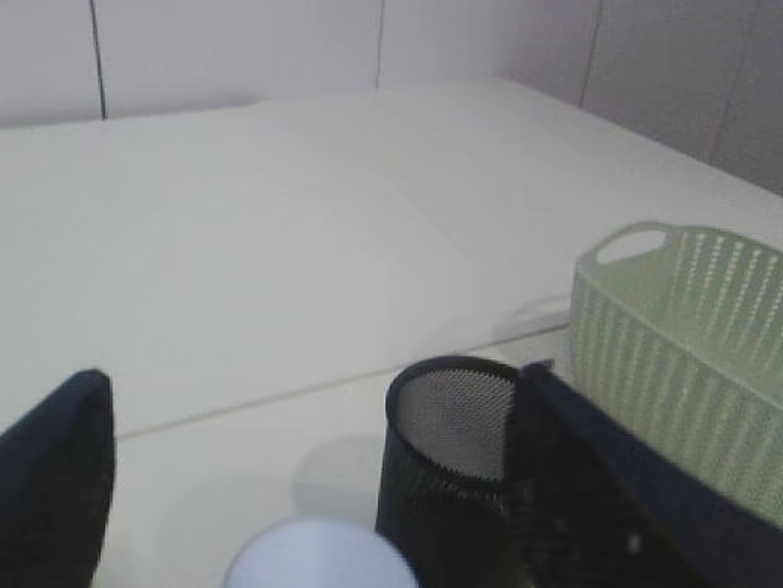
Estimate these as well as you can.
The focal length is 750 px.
Query: How far off are the gripper fingertips from the bottle cap?
(1) 1.9 cm
(2) 8.5 cm
(3) 0.9 cm
(4) 4.0 cm
Result: (4) 4.0 cm
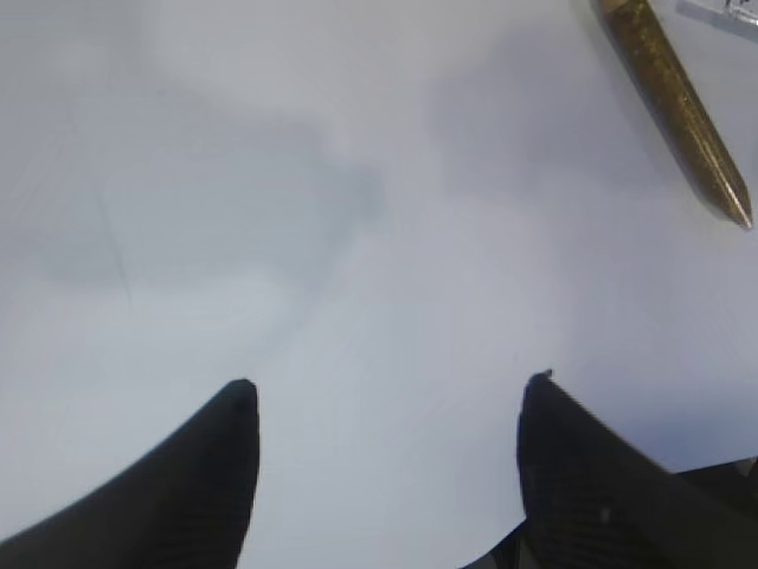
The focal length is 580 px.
Query: How far off are the gripper fingertips from the gold glue?
(1) 35.4 cm
(2) 24.7 cm
(3) 50.9 cm
(4) 17.2 cm
Result: (4) 17.2 cm
